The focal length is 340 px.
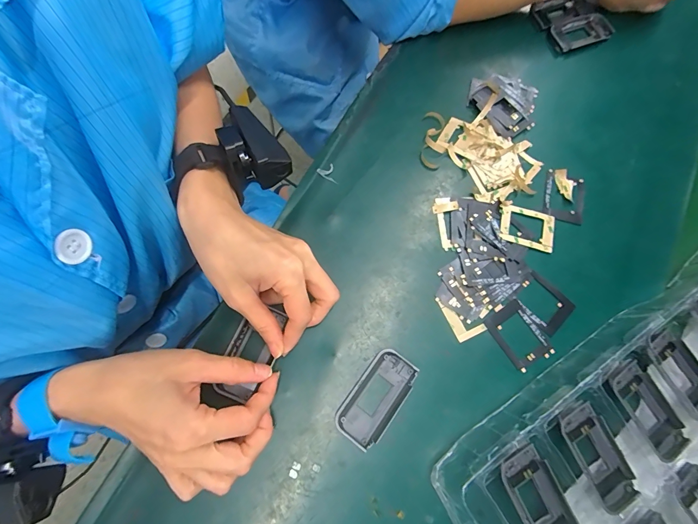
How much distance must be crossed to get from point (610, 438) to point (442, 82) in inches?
14.78

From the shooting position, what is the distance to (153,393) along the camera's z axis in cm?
21.9

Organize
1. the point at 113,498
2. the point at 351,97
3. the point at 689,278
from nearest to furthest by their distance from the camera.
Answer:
the point at 113,498, the point at 689,278, the point at 351,97

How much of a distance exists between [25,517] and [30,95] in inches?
9.51

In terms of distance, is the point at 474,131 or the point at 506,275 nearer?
the point at 506,275

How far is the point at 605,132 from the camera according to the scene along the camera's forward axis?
0.383 m

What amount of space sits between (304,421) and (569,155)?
1.269 feet

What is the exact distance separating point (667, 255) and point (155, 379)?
1.538 feet

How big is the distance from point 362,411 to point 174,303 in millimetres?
236

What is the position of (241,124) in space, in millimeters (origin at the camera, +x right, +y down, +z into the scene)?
(-88, -113, 281)

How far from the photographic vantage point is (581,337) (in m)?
0.304

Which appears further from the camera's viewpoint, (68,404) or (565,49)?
(565,49)

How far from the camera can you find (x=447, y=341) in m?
0.300

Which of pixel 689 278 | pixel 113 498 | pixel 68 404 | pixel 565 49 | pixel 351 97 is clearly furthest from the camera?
pixel 351 97

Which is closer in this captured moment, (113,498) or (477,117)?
(113,498)

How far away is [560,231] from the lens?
1.096 feet

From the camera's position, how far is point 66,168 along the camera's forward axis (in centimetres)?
18.4

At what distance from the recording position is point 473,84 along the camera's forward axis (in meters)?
0.384

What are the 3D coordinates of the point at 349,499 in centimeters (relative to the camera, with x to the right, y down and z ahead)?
(0.1, 18.2, 26.1)

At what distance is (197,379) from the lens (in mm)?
242

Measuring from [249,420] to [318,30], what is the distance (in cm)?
57.3

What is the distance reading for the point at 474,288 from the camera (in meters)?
0.311

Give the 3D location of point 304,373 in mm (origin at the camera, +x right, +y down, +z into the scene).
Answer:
(-37, 94, 287)
